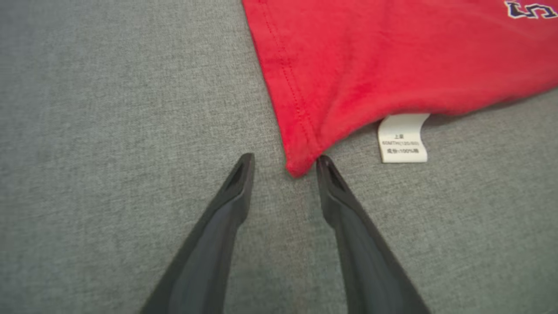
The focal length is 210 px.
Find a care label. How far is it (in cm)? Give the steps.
Location: (401, 139)
Edge pixels: (377, 139), (421, 138)
Span in the image = √((421 - 377)² + (139 - 138)²) = 44 px
True span ≈ 2.5 cm
Depth = focal length · true span / span in the image = 210 · 2.5 / 44 = 11.9 cm
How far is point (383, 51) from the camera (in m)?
0.136
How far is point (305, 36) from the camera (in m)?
0.136
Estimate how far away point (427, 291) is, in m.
0.091
